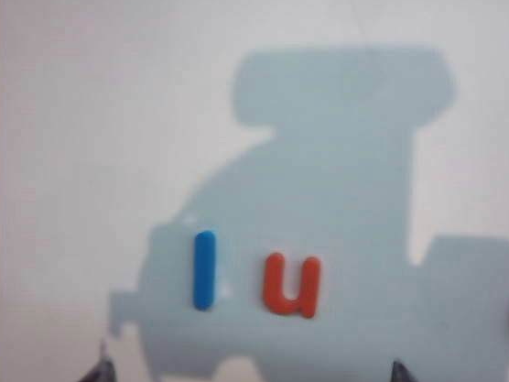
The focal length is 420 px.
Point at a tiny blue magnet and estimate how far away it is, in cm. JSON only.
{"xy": [204, 260], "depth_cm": 16.7}
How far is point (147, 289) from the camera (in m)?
0.177
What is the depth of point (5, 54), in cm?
18.3
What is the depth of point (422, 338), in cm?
16.1
